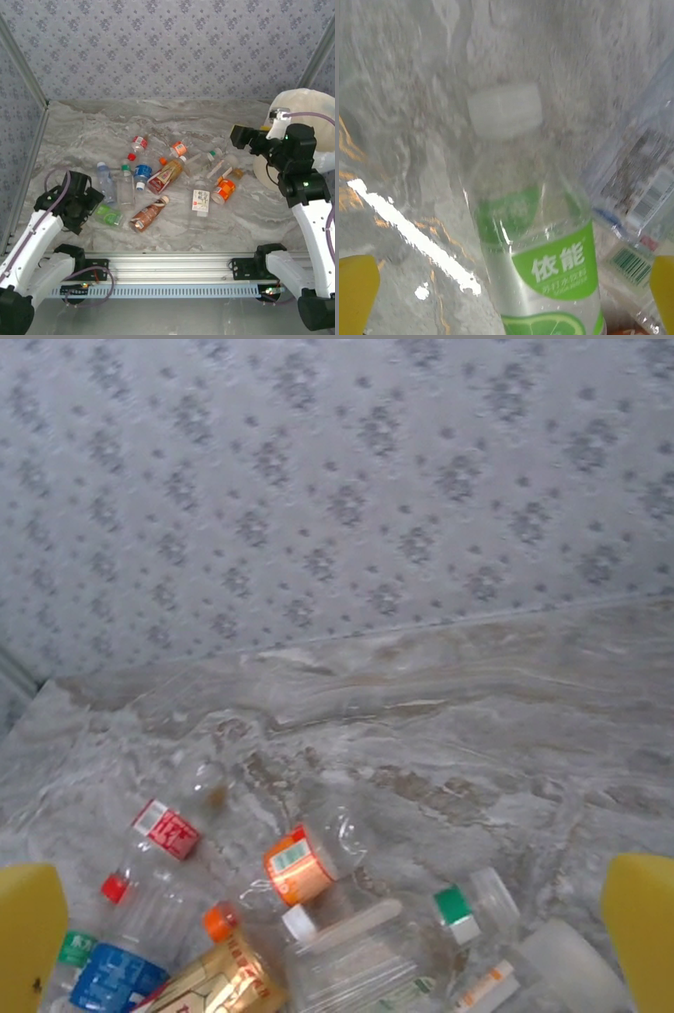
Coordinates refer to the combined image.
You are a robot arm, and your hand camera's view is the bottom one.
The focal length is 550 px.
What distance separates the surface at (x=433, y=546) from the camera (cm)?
Depth: 58.7 centimetres.
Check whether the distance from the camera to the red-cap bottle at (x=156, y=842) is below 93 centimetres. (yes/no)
yes
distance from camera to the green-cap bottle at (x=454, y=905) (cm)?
It's about 37.1 centimetres away.
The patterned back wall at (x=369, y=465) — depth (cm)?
Somewhere near 53.5 centimetres.
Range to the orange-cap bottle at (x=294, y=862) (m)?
Approximately 0.431 metres.
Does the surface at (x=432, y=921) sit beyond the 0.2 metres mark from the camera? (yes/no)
yes
